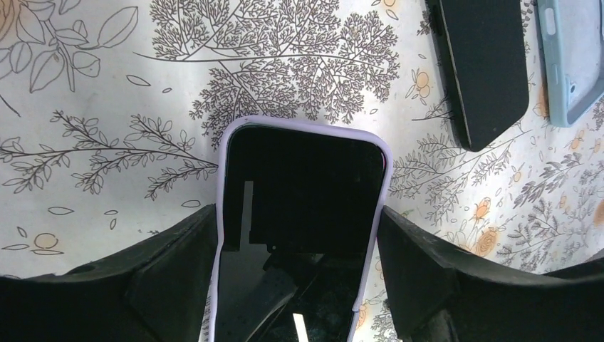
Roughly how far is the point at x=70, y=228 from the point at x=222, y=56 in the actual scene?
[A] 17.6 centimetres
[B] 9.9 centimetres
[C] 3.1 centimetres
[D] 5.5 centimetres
B
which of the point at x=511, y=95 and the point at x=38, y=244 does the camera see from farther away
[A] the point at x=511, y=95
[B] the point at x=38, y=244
A
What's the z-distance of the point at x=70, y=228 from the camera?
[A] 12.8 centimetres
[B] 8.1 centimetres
A
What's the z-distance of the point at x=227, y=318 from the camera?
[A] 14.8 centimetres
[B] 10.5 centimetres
A
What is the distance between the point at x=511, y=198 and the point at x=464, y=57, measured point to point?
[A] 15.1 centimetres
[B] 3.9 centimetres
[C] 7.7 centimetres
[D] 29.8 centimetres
A
